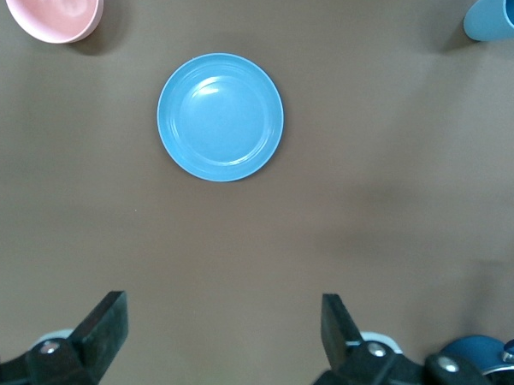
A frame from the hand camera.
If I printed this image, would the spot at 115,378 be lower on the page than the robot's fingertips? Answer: Yes
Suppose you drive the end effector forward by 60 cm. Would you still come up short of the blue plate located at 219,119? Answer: No
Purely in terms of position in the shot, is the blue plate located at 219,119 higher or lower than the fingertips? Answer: Higher
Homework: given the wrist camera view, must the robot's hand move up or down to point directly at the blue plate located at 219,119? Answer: Up
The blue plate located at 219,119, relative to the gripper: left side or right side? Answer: Left
